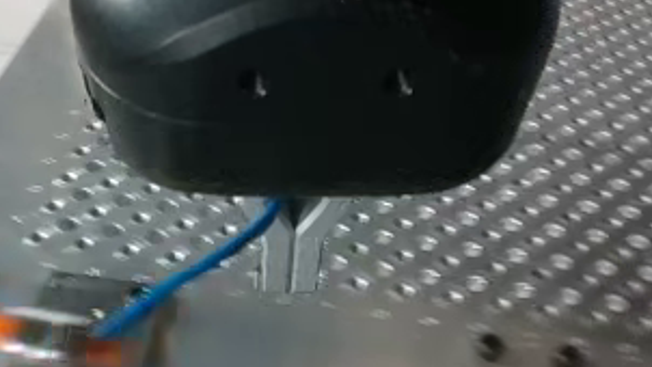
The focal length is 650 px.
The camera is 22 centimetres above the table.
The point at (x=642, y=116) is 0 centimetres above the table.
